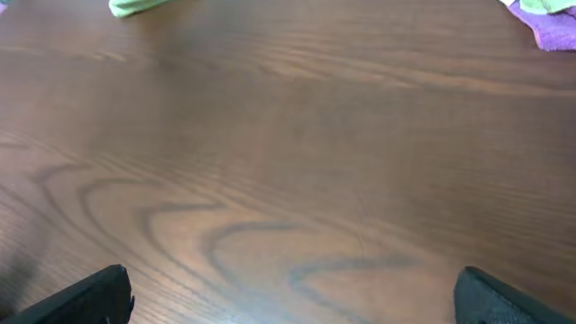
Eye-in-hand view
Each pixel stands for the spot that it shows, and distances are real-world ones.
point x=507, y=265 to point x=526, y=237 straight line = 1.1 in
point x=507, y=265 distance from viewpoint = 10.1 in
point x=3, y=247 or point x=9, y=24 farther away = point x=9, y=24
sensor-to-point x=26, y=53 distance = 25.4 in
